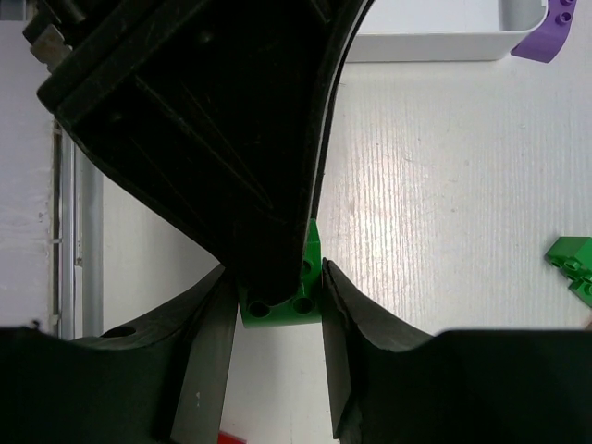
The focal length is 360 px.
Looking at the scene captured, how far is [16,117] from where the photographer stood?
30.4 centimetres

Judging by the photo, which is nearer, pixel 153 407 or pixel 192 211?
pixel 153 407

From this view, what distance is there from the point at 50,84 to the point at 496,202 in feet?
1.009

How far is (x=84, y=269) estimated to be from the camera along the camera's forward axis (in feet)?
1.002

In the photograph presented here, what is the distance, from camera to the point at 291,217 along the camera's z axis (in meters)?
0.106

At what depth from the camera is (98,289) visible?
0.303 meters

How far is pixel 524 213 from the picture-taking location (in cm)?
29.4

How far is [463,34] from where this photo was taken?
10.17 inches

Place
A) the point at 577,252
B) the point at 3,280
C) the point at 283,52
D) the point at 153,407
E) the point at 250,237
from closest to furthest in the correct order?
the point at 153,407, the point at 283,52, the point at 250,237, the point at 577,252, the point at 3,280

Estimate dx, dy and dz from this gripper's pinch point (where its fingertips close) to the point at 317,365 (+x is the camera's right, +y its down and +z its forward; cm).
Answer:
(2.4, 9.6, 14.6)

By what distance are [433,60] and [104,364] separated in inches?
12.74

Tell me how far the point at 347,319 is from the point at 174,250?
9.54 inches

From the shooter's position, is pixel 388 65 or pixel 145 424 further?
pixel 388 65

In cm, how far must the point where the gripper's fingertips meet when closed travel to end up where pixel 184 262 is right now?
17.4

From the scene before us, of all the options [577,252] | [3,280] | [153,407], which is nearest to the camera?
[153,407]

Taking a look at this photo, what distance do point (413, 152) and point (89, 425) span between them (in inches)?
11.55

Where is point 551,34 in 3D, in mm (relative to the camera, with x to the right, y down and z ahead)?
(199, -150, 280)

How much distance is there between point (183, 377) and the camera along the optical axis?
73 millimetres

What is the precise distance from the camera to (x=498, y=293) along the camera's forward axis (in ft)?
0.962

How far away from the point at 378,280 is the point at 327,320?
19.4cm

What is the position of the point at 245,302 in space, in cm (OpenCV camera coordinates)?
(-1.9, 2.8, 13.5)

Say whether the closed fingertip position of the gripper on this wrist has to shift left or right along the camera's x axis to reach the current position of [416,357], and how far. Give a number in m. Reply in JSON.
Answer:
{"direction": "right", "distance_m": 0.020}

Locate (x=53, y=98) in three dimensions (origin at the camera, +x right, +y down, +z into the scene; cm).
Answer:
(-5.5, -2.9, 8.1)

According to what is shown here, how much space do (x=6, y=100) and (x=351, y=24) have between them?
350mm

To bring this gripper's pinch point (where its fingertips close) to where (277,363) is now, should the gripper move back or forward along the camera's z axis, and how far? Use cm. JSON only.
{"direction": "forward", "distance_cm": 14.7}

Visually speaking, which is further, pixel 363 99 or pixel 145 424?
pixel 363 99

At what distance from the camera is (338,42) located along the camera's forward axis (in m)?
0.079
